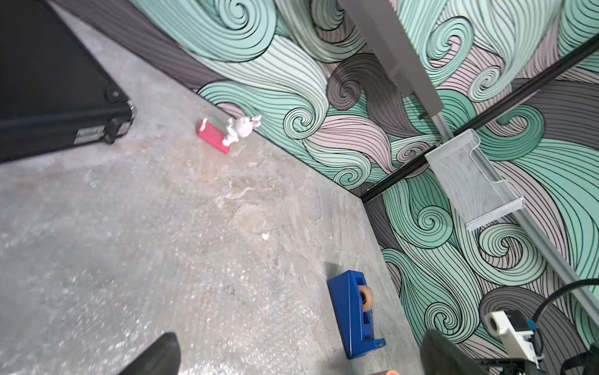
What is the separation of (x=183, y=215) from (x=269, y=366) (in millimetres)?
245

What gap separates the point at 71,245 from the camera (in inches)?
10.06

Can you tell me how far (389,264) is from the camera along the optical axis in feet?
2.96

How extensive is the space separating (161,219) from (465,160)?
87.3 centimetres

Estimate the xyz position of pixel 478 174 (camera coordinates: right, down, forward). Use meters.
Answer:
(0.557, -0.036, 0.757)

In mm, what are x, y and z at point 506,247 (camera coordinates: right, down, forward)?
(606, 165, 701)

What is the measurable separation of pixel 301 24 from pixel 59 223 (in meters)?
0.52

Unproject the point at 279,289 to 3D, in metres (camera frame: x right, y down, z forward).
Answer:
(-0.037, 0.173, 0.430)

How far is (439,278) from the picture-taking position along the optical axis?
787 millimetres

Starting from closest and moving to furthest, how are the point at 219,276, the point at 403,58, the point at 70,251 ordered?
the point at 70,251 → the point at 219,276 → the point at 403,58

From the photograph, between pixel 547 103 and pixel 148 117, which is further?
pixel 547 103

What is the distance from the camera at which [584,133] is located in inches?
26.50

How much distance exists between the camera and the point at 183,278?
1.051ft

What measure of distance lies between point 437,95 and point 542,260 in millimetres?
517

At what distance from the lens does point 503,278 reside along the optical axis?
2.246 ft

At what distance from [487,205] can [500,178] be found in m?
0.09

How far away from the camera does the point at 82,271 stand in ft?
0.82

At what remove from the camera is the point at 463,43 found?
0.64 meters

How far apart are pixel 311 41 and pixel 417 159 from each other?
23.79 inches

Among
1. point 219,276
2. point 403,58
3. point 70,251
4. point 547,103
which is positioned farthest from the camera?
point 547,103

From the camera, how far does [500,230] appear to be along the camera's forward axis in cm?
72.2

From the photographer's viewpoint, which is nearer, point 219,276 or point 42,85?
point 42,85

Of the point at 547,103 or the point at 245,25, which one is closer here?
the point at 245,25
